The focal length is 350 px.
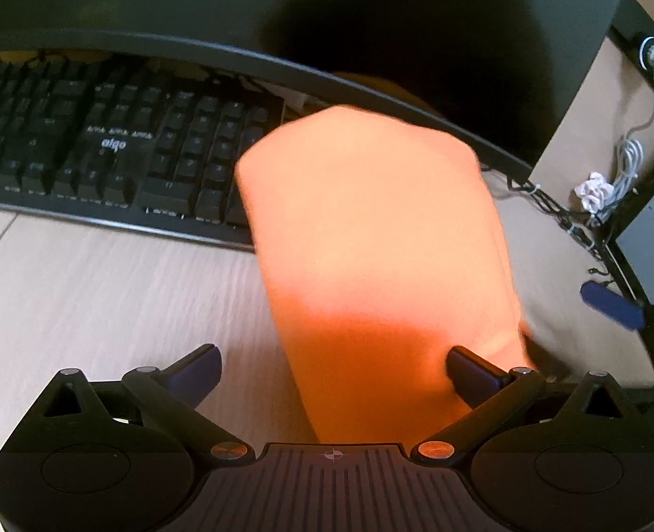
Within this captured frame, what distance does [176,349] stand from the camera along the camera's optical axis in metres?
0.156

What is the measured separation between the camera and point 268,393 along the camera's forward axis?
16.0cm

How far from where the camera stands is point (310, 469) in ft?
0.184

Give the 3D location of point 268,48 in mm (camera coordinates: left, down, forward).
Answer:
(35, -125, 174)

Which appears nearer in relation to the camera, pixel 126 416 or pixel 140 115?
pixel 126 416

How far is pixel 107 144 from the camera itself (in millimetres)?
179

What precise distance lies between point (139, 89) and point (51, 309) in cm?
15.7

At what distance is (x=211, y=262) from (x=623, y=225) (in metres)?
0.681

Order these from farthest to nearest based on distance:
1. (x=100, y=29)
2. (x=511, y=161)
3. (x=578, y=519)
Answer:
(x=511, y=161) > (x=100, y=29) > (x=578, y=519)

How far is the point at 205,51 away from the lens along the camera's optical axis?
0.555 feet

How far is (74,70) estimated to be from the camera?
18.0 centimetres

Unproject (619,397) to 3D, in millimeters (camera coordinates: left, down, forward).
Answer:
(-76, 34, 63)

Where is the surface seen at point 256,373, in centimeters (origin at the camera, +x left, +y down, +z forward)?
(3.4, 5.2, 16.4)

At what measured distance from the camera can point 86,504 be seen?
0.038 m

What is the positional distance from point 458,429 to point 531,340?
0.248m

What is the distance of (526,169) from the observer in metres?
0.234

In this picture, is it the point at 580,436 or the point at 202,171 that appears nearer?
the point at 580,436

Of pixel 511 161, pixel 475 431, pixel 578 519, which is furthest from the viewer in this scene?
pixel 511 161

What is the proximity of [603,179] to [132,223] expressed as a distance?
0.719 m

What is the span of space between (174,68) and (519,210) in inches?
17.72

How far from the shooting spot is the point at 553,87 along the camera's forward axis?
7.67 inches

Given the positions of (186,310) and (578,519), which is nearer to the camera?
(578,519)

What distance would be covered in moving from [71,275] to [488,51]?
0.285 m
